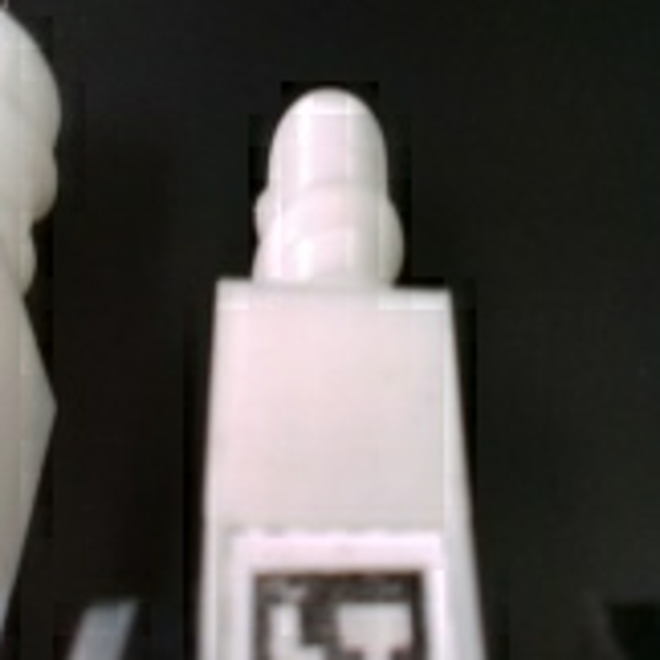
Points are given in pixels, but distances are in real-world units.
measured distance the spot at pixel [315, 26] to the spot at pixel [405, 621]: 9.0 cm
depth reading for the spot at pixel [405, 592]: 7.2 cm
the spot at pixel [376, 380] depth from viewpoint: 7.5 cm
